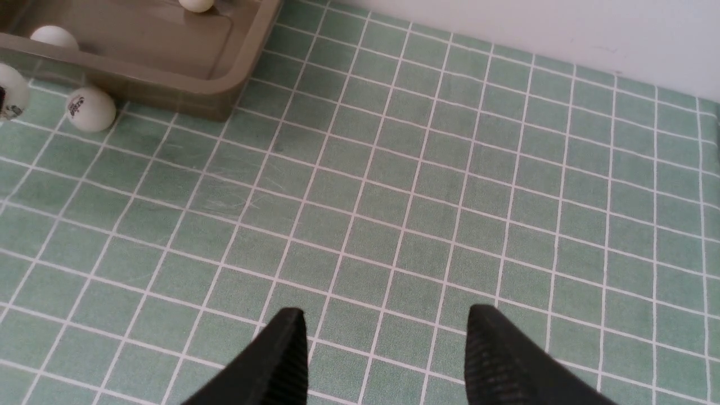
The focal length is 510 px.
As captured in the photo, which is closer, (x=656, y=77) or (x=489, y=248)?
(x=489, y=248)

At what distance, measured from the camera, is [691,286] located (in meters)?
0.491

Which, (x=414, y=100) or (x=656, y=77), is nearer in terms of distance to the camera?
(x=414, y=100)

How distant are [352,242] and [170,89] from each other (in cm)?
20.0

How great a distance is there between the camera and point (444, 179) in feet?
1.673

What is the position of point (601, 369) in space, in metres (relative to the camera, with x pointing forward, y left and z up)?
(0.446, -0.200, -0.137)

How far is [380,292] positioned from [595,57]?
0.376 meters

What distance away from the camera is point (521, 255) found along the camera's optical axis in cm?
48.4

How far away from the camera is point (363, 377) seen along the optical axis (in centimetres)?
41.9

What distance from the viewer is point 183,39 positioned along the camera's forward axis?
545 mm

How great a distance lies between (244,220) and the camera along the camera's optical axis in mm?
466

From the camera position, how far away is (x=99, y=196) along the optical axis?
45.9cm

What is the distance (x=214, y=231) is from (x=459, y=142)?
0.854 feet

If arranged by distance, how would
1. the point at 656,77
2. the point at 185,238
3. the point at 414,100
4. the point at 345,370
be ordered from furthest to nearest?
the point at 656,77 → the point at 414,100 → the point at 185,238 → the point at 345,370

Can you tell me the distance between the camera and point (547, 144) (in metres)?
0.544

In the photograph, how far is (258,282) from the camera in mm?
443

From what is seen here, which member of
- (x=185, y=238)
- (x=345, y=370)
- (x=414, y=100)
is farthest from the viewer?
(x=414, y=100)

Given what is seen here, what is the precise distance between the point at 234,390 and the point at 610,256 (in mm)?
485

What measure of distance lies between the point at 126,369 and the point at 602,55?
574 millimetres

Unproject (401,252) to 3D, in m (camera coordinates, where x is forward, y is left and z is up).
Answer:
(0.471, -0.028, -0.037)

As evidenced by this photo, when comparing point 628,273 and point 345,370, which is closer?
point 345,370

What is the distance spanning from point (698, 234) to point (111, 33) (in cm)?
63.8

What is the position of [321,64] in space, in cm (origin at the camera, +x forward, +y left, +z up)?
(55.4, 5.4, 16.0)
